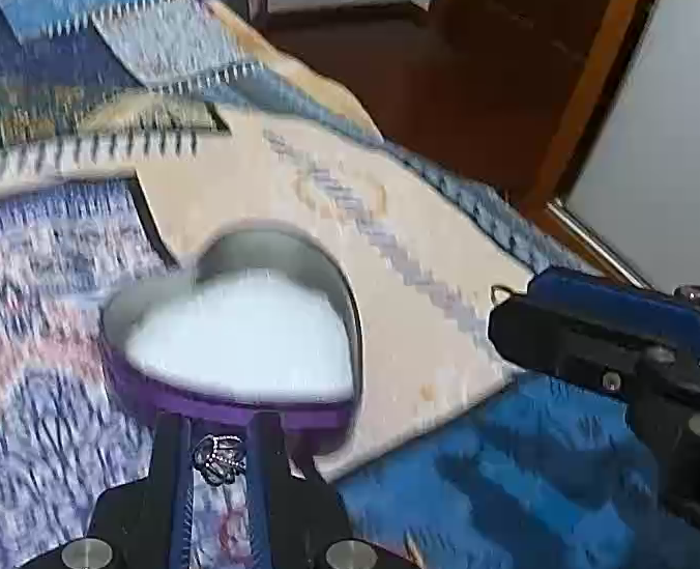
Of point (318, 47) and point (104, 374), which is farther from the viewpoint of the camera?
point (318, 47)

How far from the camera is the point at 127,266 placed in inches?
11.12

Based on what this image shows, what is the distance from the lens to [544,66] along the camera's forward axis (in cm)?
186.1

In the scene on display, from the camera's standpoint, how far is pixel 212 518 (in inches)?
7.92

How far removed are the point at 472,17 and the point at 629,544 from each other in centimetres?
208.1

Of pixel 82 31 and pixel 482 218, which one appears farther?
pixel 82 31

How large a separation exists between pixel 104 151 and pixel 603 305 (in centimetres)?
25.5

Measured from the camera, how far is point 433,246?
0.330 m

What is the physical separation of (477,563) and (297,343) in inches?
4.19

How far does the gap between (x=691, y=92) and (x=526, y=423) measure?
104.2cm

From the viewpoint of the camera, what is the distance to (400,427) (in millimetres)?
242

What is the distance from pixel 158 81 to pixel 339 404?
45.2 cm

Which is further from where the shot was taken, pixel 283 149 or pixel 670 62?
pixel 670 62

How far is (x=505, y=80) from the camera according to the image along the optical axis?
1991mm

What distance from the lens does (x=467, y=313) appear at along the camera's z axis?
293 mm

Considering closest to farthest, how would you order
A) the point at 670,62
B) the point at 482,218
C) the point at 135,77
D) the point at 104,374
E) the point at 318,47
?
1. the point at 104,374
2. the point at 482,218
3. the point at 135,77
4. the point at 670,62
5. the point at 318,47

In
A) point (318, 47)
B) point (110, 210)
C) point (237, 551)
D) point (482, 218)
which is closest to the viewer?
point (237, 551)

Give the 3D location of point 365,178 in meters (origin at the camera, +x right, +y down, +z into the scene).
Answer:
(0.009, -0.061, 0.366)

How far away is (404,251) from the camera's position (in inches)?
12.69

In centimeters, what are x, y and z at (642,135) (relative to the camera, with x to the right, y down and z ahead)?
(58.5, -28.1, 113.6)

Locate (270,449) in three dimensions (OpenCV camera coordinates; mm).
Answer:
(-13, 28, 107)

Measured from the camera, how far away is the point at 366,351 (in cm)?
26.9

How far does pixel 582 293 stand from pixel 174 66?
51.6 cm
